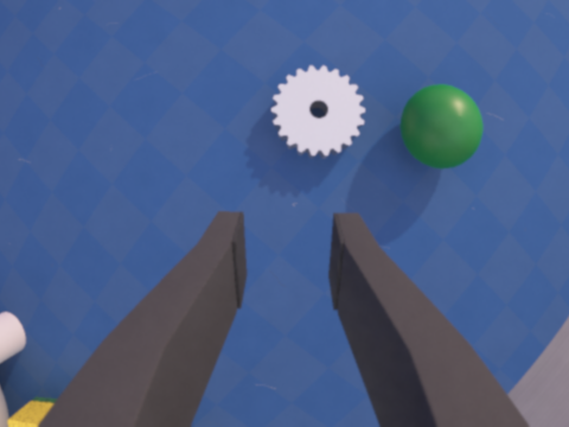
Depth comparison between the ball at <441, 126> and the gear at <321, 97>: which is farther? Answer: the gear
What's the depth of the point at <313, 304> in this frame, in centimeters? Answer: 19 centimeters
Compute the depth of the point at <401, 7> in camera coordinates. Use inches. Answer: 7 inches
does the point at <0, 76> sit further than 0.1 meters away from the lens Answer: yes
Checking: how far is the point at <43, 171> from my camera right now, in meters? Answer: 0.19 meters
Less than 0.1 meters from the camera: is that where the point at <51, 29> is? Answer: no
